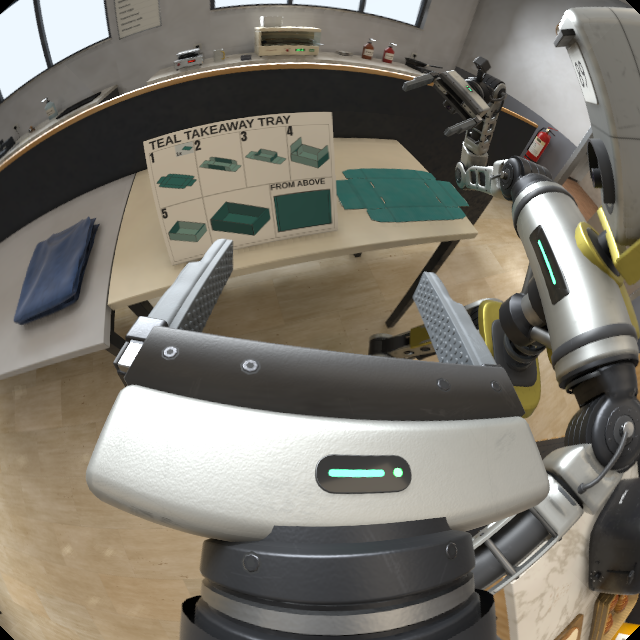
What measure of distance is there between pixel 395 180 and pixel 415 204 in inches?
5.10

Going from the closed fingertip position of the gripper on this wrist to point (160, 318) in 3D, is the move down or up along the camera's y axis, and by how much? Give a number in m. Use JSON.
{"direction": "down", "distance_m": 0.029}

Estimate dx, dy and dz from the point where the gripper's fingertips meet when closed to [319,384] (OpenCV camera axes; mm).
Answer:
(-5, 44, -90)

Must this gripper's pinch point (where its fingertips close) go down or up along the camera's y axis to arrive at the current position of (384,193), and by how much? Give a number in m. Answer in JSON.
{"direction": "up", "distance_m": 0.366}

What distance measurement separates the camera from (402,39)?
177.7 centimetres

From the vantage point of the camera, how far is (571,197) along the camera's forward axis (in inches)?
9.76

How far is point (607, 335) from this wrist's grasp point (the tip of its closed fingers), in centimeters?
29.4

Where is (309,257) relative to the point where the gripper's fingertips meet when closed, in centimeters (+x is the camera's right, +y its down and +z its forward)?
(-3.0, -12.0, 47.4)

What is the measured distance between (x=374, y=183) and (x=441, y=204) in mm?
238

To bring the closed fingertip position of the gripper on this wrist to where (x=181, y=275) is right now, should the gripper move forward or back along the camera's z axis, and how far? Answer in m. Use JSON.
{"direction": "back", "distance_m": 0.046}

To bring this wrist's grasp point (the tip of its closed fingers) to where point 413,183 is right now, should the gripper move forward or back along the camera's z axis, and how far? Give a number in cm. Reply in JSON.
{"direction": "forward", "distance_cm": 65.8}

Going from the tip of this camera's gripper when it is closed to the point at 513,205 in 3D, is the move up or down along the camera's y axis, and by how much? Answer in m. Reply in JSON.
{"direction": "up", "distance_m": 0.160}

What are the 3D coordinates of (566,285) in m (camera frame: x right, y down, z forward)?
(0.291, -0.041, 0.218)

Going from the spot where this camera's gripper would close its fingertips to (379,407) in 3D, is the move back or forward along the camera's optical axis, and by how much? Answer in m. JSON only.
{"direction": "back", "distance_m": 0.092}

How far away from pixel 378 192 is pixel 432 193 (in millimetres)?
216

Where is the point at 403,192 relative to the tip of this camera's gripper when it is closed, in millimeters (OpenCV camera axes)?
(266, -386, 622)

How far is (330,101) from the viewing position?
75.2cm

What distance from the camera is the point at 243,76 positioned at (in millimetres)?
579

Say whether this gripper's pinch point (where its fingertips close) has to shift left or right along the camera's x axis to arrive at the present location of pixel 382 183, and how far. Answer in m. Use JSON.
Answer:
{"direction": "right", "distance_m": 0.199}

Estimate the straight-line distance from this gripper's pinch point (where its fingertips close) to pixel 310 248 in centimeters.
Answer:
49.3
